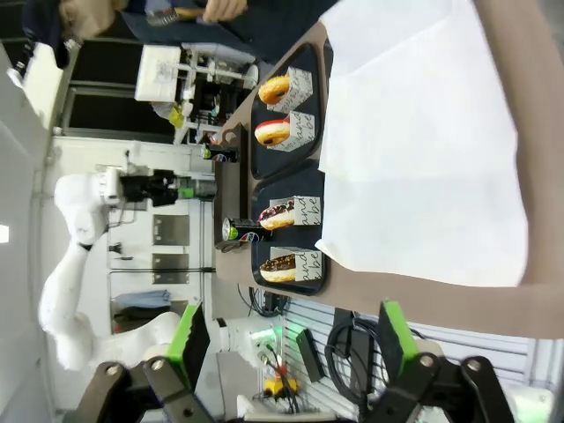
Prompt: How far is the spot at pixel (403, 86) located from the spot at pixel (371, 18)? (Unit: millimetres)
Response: Estimated: 152 mm.

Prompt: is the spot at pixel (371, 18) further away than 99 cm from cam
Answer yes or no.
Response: No.

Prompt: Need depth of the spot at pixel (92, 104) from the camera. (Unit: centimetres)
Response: The depth is 416.3 cm.

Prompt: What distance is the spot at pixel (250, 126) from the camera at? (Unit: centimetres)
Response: Around 93.2 cm.

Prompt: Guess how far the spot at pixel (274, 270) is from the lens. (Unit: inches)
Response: About 23.3 in from the camera.

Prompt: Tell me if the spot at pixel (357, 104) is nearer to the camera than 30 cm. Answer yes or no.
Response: No.

